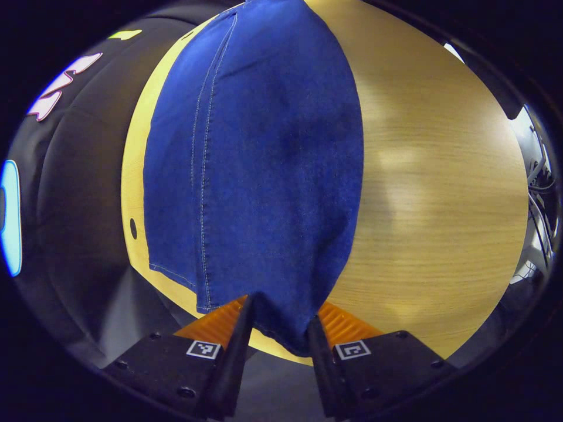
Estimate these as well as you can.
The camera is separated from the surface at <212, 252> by 0.163 metres.
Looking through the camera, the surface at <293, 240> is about 0.126 metres away.
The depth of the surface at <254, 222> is 0.143 metres.
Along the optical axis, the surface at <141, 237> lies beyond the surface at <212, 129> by 0.171 metres.
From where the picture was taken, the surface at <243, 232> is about 0.149 metres away.
